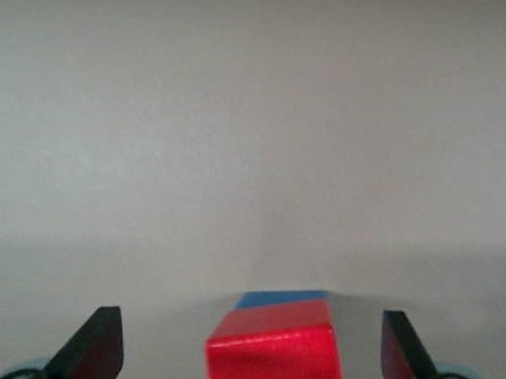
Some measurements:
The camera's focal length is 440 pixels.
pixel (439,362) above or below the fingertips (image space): below
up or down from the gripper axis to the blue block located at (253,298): down
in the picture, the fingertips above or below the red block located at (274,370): above
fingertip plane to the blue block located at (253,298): 83mm
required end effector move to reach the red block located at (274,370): right by 6mm, down by 21mm, forward by 2mm
